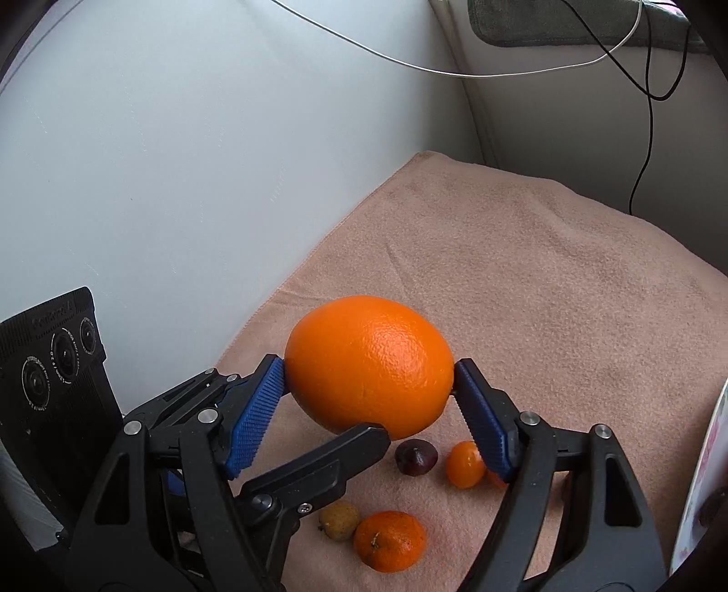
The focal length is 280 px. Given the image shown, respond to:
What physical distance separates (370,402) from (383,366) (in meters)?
0.014

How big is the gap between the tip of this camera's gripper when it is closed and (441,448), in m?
0.078

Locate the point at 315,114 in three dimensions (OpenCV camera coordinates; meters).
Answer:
(-0.048, -0.165, 0.227)

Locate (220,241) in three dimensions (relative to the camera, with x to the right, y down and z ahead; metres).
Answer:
(-0.130, -0.042, 0.225)

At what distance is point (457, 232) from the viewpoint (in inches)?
9.17

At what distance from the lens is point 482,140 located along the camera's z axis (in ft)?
1.274

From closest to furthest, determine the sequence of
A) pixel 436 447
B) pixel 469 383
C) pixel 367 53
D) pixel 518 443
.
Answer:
1. pixel 518 443
2. pixel 469 383
3. pixel 436 447
4. pixel 367 53

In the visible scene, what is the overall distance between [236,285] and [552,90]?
16.93 inches

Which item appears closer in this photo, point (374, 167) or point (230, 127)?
point (230, 127)

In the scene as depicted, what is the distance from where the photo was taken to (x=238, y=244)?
0.779ft

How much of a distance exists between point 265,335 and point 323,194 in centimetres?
15.4

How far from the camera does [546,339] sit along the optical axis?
152 millimetres

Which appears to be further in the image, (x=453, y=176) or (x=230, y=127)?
(x=453, y=176)

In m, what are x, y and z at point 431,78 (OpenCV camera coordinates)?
(0.085, -0.274, 0.285)

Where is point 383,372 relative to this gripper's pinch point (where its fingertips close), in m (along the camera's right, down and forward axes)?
(0.005, -0.008, -0.036)

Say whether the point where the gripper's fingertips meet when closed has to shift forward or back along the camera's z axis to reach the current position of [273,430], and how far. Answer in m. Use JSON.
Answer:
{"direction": "forward", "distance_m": 0.069}

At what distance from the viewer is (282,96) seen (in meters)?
0.199

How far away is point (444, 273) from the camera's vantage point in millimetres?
216

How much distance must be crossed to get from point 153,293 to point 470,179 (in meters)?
0.324

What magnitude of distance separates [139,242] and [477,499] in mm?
302

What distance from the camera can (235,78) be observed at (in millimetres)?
164

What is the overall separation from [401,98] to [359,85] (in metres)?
0.063

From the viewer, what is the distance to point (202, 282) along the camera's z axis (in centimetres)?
22.7

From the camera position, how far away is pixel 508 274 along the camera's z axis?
189mm

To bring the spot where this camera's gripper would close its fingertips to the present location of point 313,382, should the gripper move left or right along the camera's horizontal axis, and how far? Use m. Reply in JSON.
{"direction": "left", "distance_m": 0.021}

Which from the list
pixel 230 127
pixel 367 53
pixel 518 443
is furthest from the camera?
pixel 367 53

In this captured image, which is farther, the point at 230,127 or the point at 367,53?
the point at 367,53
